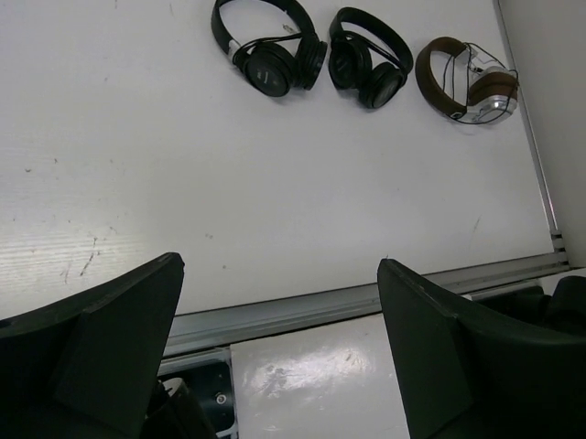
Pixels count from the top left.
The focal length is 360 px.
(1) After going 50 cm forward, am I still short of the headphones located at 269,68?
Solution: no
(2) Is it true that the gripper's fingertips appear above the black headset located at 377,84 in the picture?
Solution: No.
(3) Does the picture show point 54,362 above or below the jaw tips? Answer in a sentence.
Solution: In the picture, point 54,362 is below the jaw tips.
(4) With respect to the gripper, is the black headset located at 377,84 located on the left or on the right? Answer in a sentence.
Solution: Aligning the TCP with the black headset located at 377,84 requires a shift to the right.
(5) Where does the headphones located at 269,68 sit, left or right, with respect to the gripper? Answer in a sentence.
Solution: The headphones located at 269,68 is positioned to the gripper's left.
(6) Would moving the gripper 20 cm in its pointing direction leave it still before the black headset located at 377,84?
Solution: yes
